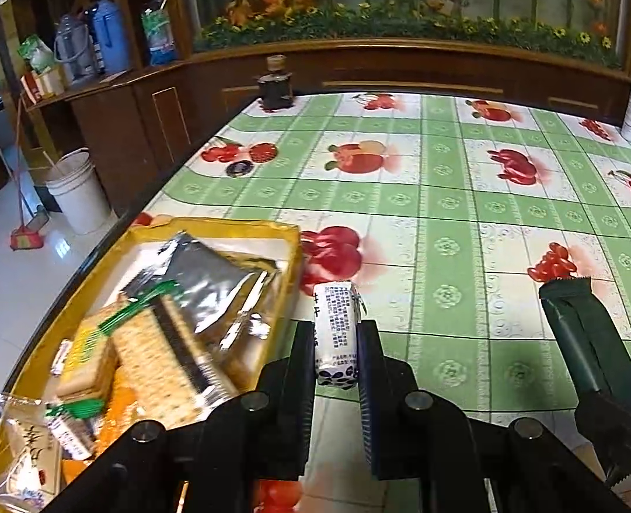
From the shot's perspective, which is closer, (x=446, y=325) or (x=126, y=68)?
(x=446, y=325)

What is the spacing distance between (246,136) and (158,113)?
1.053 meters

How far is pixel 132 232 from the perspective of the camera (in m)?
0.332

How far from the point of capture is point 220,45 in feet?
4.002

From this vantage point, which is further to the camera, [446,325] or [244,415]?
[446,325]

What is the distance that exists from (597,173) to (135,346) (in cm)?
54.9

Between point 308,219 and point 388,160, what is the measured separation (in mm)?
144

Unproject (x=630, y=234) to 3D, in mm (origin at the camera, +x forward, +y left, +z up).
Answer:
(289, -353, 19)

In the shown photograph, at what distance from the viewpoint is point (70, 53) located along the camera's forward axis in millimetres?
1125

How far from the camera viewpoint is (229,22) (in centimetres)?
117.1

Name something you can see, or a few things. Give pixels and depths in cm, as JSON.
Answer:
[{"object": "yellow tray", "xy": [288, 287], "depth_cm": 24.4}, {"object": "tablecloth", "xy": [468, 228], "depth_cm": 32.6}]

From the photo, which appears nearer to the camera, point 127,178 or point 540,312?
point 540,312

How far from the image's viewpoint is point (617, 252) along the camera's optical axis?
0.276 metres

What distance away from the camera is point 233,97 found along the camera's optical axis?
51.97 inches

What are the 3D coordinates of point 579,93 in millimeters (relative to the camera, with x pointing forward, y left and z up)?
(972, -984, 600)

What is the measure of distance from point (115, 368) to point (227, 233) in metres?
0.149

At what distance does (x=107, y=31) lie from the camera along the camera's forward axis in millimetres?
1137

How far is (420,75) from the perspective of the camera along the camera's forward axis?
1114 millimetres
